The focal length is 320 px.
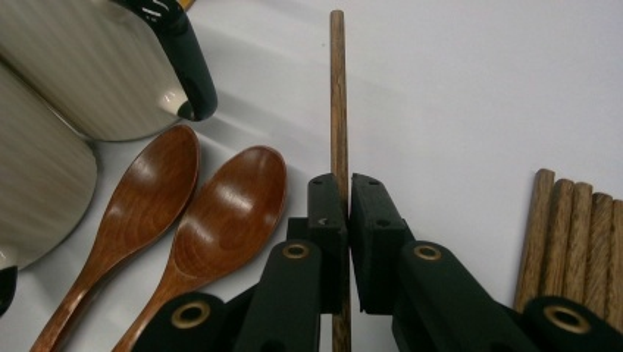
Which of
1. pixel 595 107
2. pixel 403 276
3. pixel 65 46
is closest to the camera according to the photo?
pixel 403 276

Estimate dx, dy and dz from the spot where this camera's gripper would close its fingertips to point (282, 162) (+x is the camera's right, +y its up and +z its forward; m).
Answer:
(-0.022, 0.013, 0.034)

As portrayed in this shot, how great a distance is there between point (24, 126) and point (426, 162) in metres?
0.18

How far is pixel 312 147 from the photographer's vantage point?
0.17 metres

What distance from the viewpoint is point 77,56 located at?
12.9 centimetres

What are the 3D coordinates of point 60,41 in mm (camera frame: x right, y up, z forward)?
(-97, 52, 123)

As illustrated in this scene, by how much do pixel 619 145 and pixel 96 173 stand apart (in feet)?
0.88

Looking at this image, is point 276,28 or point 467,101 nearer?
point 467,101

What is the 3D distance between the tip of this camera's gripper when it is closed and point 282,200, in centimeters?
3.5

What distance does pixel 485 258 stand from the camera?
0.14 m

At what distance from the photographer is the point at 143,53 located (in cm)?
14.2

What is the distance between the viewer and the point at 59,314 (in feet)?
0.41

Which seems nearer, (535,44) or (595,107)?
(595,107)

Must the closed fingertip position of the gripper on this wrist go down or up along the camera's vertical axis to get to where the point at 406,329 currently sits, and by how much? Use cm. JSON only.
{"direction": "down", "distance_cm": 2.7}

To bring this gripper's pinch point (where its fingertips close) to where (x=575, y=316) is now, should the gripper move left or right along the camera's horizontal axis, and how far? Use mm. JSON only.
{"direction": "right", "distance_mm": 35}

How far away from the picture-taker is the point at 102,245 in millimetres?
139

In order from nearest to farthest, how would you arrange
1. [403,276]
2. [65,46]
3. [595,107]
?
[403,276] → [65,46] → [595,107]

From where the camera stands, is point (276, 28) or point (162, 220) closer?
point (162, 220)

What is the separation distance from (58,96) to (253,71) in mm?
105

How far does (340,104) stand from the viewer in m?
0.12

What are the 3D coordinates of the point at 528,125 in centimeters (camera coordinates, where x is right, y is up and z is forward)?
(11.7, 2.8, 17.2)

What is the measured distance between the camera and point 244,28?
232 mm

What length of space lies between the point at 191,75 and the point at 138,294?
9.6 centimetres

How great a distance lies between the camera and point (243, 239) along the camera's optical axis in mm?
142

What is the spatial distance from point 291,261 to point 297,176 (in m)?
0.10

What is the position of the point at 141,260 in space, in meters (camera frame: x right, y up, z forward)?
(-0.077, -0.039, 0.145)

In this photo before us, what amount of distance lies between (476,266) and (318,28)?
0.18 meters
